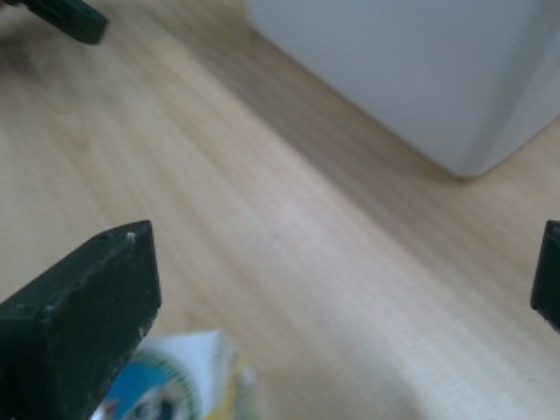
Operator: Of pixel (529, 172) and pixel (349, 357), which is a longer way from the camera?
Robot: pixel (529, 172)
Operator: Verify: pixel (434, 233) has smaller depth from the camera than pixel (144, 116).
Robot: Yes.
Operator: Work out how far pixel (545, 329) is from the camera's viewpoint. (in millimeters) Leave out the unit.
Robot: 156
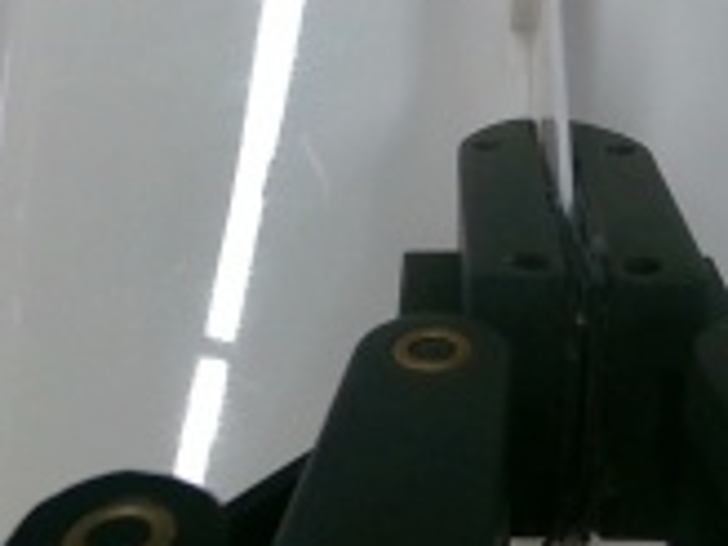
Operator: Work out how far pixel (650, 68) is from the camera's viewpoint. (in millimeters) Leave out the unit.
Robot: 178
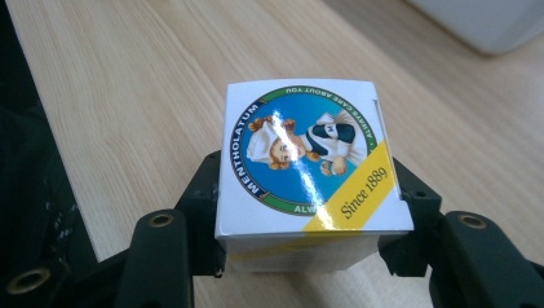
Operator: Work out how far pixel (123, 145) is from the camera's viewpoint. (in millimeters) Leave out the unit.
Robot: 152
